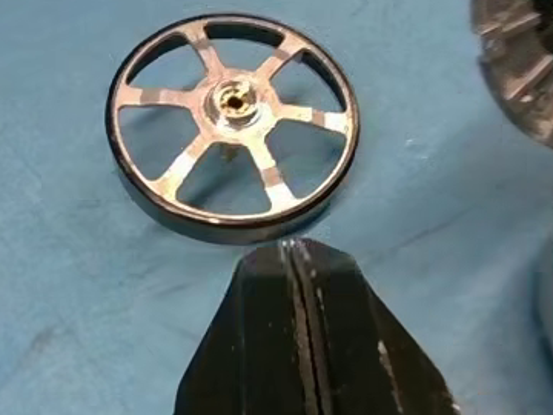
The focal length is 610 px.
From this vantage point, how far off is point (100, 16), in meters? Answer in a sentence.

The distance from the camera to point (100, 16) is 0.284 meters.

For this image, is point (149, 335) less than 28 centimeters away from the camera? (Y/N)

Y.

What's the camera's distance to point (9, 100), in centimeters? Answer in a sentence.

From the viewpoint of this photo, point (9, 100) is 25.4 centimeters away.

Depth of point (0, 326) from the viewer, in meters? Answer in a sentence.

The camera sees point (0, 326) at a depth of 0.187 meters.

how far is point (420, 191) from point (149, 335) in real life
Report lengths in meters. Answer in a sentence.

Point (149, 335) and point (420, 191) sit about 0.099 meters from each other.

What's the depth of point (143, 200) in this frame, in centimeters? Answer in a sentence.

The depth of point (143, 200) is 19.0 centimeters.

